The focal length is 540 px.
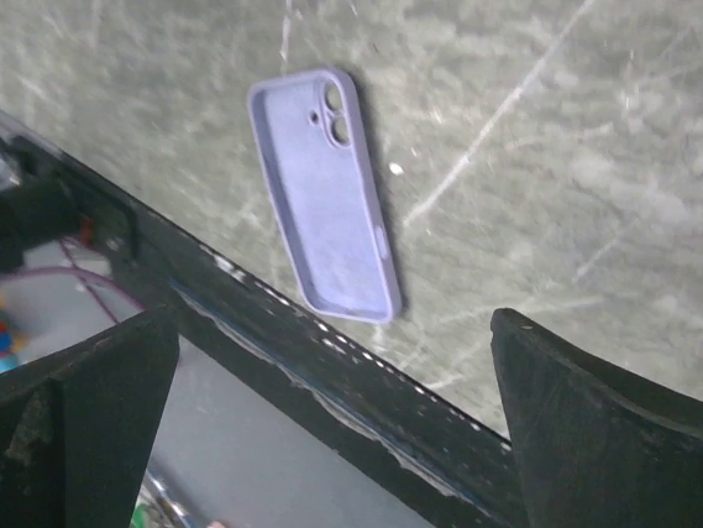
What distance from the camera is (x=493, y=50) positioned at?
0.23 m

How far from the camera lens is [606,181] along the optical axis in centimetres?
22.6

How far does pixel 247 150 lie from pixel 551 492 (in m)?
0.29

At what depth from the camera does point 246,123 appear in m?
0.34

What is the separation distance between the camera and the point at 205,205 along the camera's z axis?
40.7 cm

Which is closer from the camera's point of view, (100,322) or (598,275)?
(598,275)

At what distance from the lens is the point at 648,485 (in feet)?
0.23

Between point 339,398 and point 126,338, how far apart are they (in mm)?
307

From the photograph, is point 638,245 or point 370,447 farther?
point 370,447

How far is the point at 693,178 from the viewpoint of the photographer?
8.12 inches

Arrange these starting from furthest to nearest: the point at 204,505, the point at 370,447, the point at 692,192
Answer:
the point at 204,505, the point at 370,447, the point at 692,192

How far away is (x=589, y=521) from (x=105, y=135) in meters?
0.47

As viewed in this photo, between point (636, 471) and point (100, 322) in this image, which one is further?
point (100, 322)

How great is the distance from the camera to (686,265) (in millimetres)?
221

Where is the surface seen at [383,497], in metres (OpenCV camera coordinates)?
(0.025, 0.183, 0.424)

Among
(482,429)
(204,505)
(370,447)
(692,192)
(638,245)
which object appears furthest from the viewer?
(204,505)

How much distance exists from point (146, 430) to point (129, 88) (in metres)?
0.35

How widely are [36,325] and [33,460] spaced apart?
2.638 ft

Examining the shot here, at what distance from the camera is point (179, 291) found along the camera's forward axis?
1.567ft

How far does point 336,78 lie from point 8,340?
799 millimetres

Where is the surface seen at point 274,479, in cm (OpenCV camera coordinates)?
(-7.4, 20.8, 52.3)

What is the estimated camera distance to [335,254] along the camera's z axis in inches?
13.36

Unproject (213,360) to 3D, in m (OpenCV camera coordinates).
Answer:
(-0.128, 0.088, 0.496)
